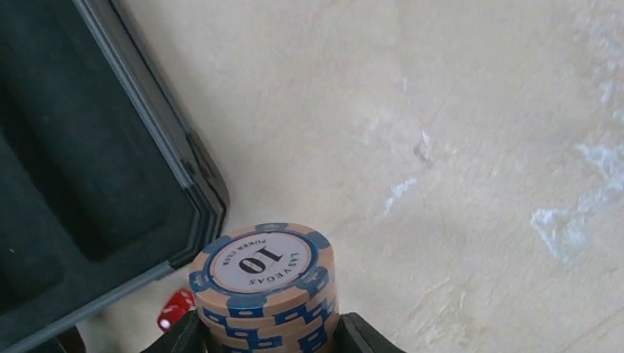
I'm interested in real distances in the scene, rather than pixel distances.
how far apart point <247, 89> and point <578, 35>

Approx. 153 mm.

Tell me the distance from the viewpoint to point <539, 134>.

Approx. 237 mm.

Please give distance of point <539, 134> from point <438, 7>.

Approx. 76 mm.

